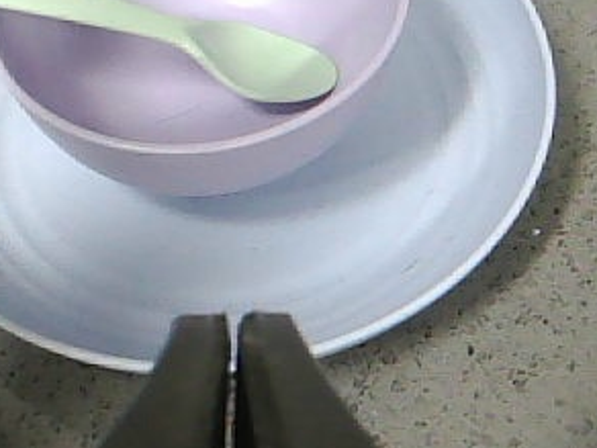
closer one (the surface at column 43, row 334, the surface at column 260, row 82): The surface at column 43, row 334.
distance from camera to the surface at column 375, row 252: 334 mm.
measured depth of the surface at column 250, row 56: 359 mm.
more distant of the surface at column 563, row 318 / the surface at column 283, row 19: The surface at column 283, row 19.
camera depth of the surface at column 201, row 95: 369 mm.
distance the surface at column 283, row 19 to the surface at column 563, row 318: 147 mm.
